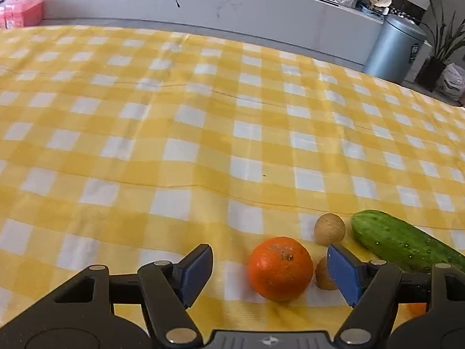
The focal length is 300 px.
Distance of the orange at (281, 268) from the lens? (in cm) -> The orange at (281, 268) lies at roughly 18.0 cm from the camera.
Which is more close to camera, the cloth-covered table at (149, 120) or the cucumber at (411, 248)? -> Of the cloth-covered table at (149, 120) and the cucumber at (411, 248), the one in front from the camera's view is the cucumber.
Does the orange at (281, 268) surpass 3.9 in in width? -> no
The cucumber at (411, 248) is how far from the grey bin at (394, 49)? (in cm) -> From the grey bin at (394, 49) to the cucumber at (411, 248) it is 148.1 cm.
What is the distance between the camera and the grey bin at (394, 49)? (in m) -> The distance between the lens and the grey bin at (394, 49) is 1.379 m.
